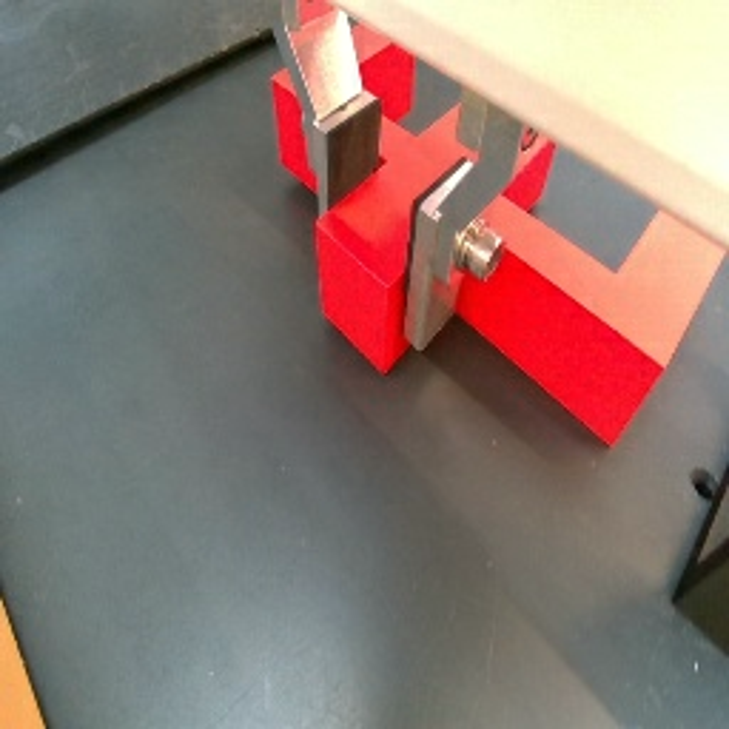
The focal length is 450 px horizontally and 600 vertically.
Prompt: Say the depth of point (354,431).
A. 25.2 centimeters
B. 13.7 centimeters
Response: B

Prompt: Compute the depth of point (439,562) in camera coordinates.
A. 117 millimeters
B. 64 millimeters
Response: A

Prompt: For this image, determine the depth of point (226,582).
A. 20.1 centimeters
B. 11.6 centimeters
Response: B

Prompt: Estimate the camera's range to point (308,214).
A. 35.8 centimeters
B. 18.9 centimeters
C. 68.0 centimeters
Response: B

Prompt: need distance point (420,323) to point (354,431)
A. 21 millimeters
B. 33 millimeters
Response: B

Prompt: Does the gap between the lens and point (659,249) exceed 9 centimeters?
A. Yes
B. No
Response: A

